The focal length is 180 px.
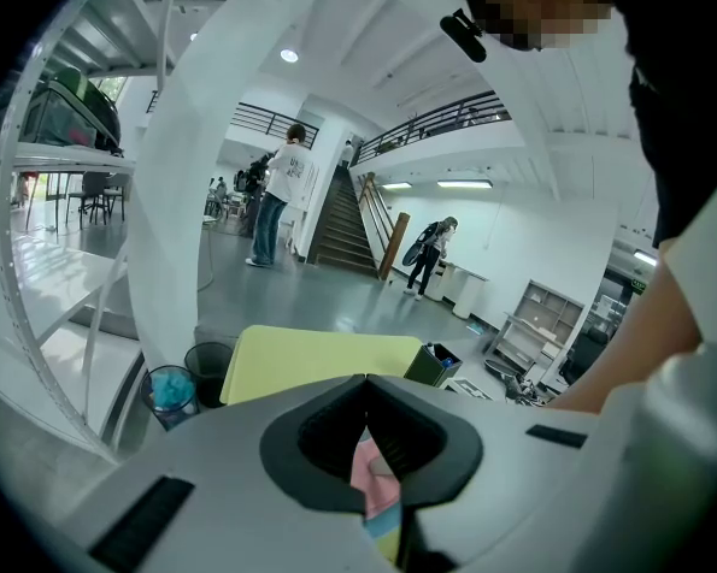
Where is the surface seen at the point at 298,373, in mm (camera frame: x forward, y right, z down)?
(356, -127, 185)

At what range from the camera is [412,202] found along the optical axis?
4093mm

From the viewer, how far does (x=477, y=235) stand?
2.85 meters

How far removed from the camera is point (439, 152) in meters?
2.38

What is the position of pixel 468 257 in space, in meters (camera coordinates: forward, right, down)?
(2.983, 1.981, -0.533)

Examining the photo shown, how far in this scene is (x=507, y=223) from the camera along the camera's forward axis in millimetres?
2431

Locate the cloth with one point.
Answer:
(364, 467)

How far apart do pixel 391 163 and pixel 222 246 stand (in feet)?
11.69

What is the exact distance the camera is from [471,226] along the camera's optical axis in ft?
9.67

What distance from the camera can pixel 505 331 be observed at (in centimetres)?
220.0

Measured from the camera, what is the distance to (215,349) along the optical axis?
74.3 cm

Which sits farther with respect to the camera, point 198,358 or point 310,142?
point 310,142

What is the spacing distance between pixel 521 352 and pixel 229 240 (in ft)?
14.42

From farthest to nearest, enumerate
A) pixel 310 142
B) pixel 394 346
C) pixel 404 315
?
pixel 310 142 → pixel 404 315 → pixel 394 346

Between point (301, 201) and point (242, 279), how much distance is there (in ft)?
6.25

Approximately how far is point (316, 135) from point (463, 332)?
5894 millimetres

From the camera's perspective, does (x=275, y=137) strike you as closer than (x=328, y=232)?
No

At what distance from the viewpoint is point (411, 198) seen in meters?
4.13
